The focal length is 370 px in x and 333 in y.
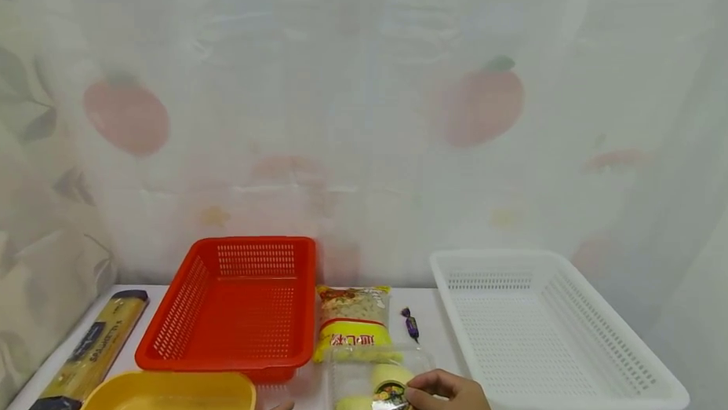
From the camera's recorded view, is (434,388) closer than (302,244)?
Yes

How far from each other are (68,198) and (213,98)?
0.334 metres

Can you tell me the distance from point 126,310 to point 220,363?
32.5cm

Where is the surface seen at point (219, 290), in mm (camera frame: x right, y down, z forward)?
(-334, 220, 814)

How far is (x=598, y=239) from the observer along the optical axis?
78.8 cm

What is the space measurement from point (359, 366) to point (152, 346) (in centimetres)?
33.2

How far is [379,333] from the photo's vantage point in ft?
2.193

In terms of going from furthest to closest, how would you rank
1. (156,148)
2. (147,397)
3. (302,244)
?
(302,244) > (156,148) > (147,397)

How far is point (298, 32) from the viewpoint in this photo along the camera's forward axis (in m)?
0.572

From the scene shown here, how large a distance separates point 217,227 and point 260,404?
1.383 feet

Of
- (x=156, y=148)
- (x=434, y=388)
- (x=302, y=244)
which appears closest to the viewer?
(x=434, y=388)

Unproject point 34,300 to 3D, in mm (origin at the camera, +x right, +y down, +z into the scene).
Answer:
(-580, 186, 582)

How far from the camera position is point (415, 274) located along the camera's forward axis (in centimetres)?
87.4

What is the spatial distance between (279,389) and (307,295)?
0.577 feet

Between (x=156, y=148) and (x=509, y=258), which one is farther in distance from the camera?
(x=509, y=258)

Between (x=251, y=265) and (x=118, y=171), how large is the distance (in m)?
0.354

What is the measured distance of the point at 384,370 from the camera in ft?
1.924

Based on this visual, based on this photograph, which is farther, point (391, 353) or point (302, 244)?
point (302, 244)

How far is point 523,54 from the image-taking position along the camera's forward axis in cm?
61.3

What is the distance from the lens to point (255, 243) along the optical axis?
0.813 m

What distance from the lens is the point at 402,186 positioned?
748 millimetres

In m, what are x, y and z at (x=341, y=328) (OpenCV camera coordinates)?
(-0.042, 0.250, 0.667)

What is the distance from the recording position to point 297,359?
1.749 ft
